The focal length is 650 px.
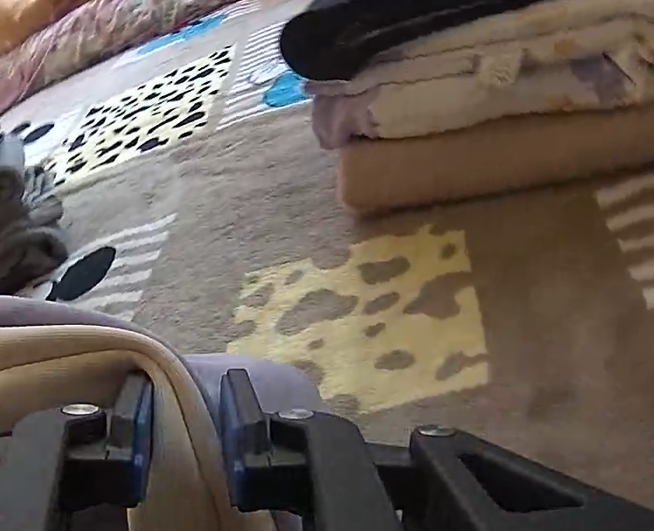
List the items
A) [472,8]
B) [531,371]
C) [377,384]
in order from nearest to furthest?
1. [531,371]
2. [377,384]
3. [472,8]

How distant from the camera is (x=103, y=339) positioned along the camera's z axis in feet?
0.43

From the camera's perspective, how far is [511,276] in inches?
12.97

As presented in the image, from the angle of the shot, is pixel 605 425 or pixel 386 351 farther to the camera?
pixel 386 351

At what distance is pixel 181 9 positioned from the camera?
1.13 metres

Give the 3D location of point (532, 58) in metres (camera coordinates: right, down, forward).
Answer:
(0.119, -0.113, 0.342)

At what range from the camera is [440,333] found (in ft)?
1.04

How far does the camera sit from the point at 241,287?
16.04 inches

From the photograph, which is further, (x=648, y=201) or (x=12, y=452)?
(x=648, y=201)

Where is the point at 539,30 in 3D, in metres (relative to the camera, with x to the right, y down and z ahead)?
(0.124, -0.127, 0.335)

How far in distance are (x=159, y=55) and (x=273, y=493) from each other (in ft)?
3.41

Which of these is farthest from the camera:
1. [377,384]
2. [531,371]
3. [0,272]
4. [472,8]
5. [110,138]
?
[110,138]

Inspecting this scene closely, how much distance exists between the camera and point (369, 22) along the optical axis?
36.8cm

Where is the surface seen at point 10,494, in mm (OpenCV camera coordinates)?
(-35, 27, 66)

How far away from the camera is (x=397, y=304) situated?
13.64 inches

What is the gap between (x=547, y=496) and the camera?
0.08 meters

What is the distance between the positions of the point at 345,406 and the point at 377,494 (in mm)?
230

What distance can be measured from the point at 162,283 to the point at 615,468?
0.32m

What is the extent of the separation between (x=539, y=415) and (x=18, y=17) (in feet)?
4.58

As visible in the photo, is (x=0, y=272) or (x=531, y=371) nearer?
(x=531, y=371)

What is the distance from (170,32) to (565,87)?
3.175ft

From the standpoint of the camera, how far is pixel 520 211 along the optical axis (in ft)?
1.19

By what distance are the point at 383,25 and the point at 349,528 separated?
0.35 metres
